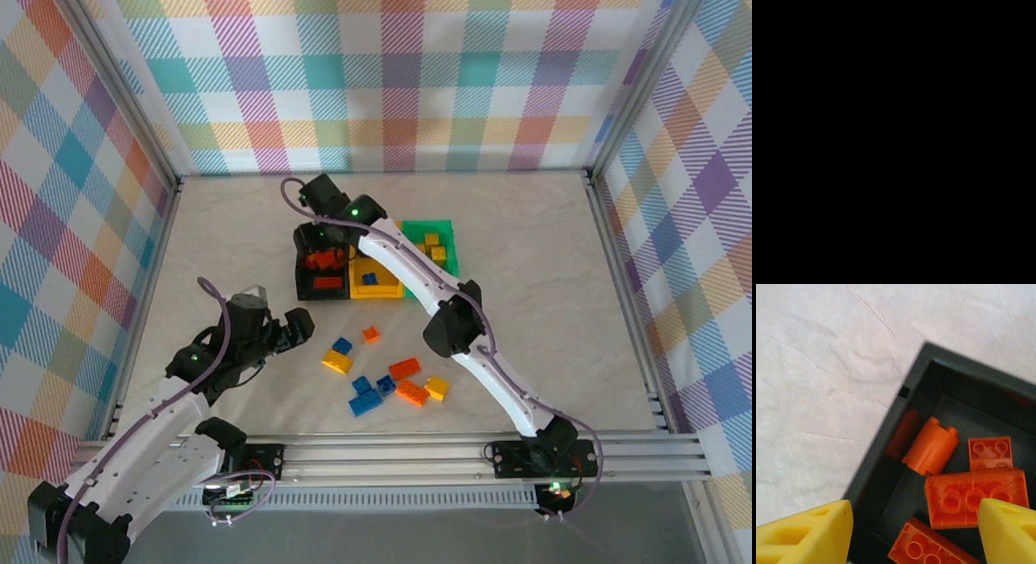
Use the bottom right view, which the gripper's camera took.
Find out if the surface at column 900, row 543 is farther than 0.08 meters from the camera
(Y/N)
Y.
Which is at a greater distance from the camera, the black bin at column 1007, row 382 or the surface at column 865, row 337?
The surface at column 865, row 337.
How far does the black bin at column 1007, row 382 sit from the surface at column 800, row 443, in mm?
About 210 millimeters.
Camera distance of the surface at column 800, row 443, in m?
About 0.25 meters.
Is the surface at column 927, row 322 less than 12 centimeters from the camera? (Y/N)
N.
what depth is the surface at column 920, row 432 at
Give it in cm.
About 18 centimeters.
